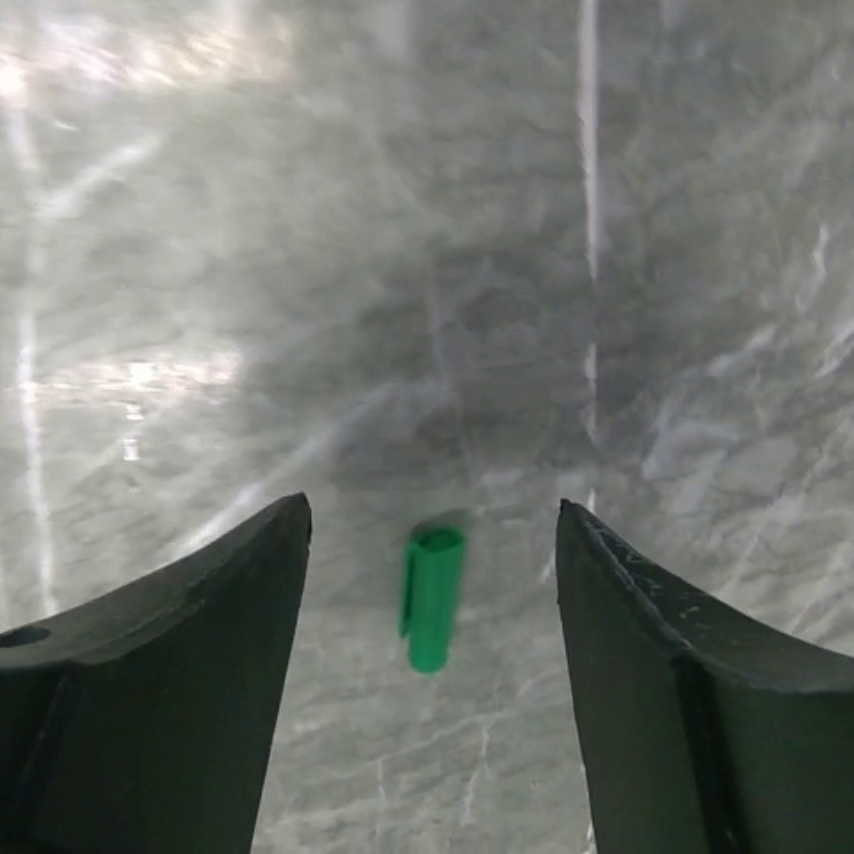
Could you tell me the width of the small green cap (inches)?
approximately 0.6 in
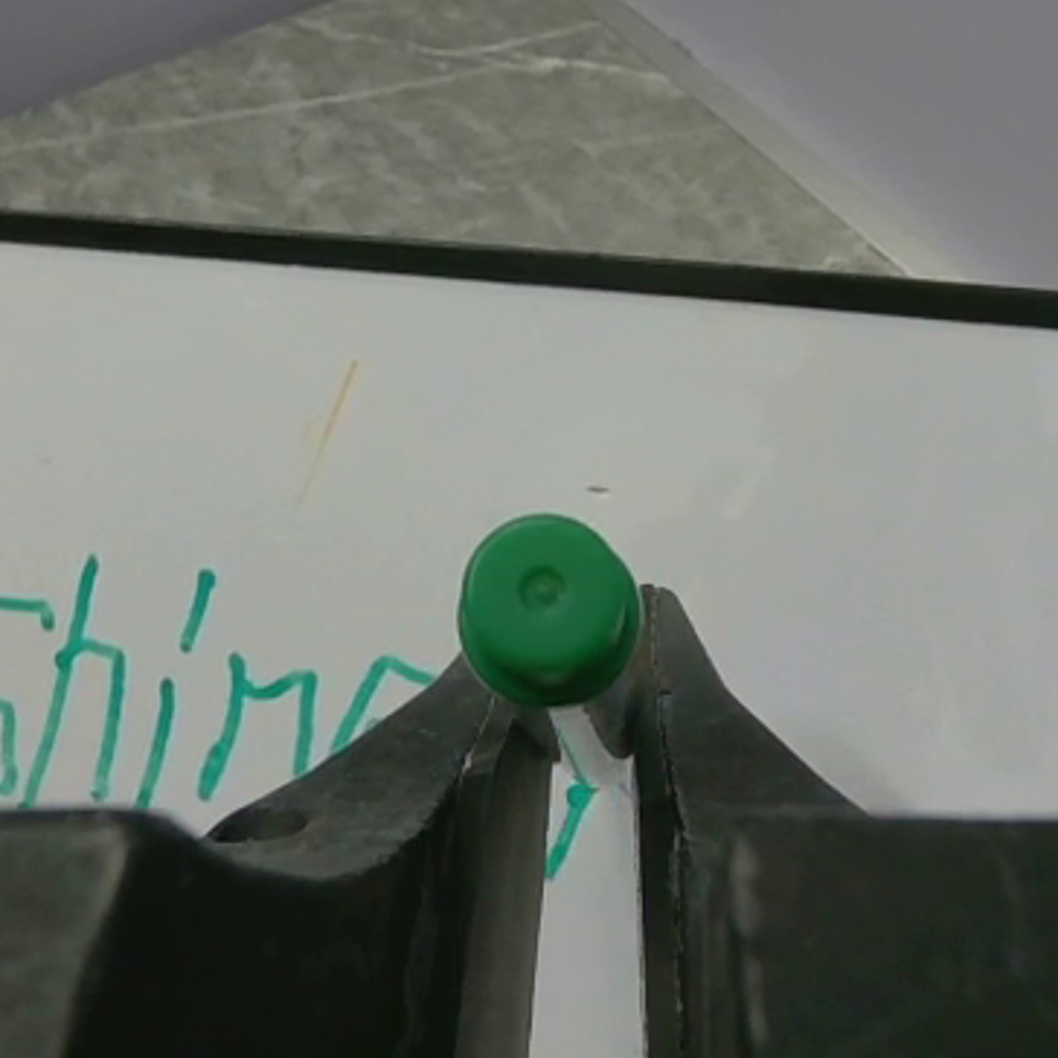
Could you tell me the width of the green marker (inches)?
approximately 0.6 in
